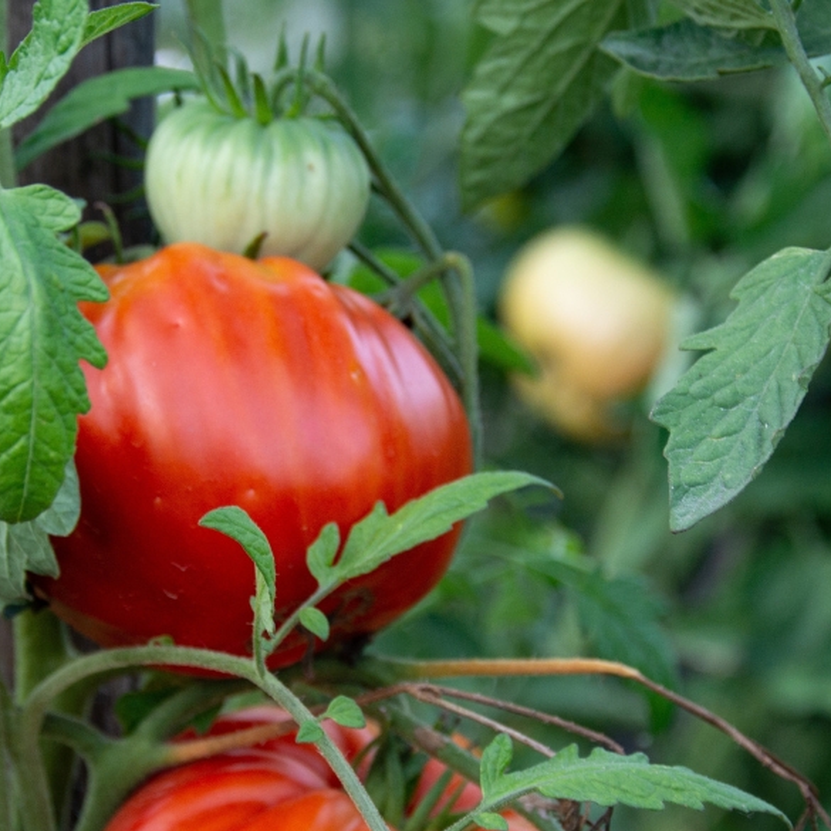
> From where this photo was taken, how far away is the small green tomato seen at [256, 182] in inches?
Estimated at 16.7 inches.
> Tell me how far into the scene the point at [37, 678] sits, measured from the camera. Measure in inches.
The point at [37, 678] sits about 18.4 inches away.
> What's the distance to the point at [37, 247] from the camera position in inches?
It's about 12.9 inches away.
